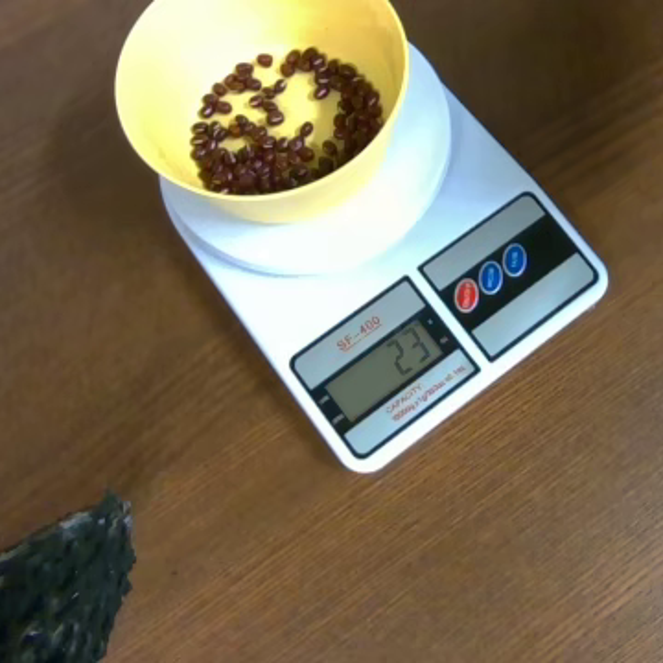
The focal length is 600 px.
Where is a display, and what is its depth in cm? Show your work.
Position in the image: (406, 352)
Endpoints: (338, 404), (430, 335)
Span in the image = √((430 − 338)² + (404 − 335)²) = 115 px
Actual span ≈ 5.1 cm
Depth = focal length × actual span ÷ span in the image = 600 × 5.1 ÷ 115 = 26.6 cm
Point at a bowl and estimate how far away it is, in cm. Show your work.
Position in the image: (192, 35)
Endpoints: (118, 111), (396, 111)
Span in the image = 396 − 118 = 278 px
Actual span ≈ 11.5 cm
Depth = focal length × actual span ÷ span in the image = 600 × 11.5 ÷ 278 = 24.8 cm
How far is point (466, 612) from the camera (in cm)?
25.7
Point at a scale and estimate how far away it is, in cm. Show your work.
Position in the image: (398, 295)
Endpoints: (253, 338), (504, 150)
Span in the image = √((504 − 253)² + (338 − 150)²) = 314 px
Actual span ≈ 15.2 cm
Depth = focal length × actual span ÷ span in the image = 600 × 15.2 ÷ 314 = 29.0 cm
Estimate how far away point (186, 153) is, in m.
0.273
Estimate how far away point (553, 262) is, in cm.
28.4
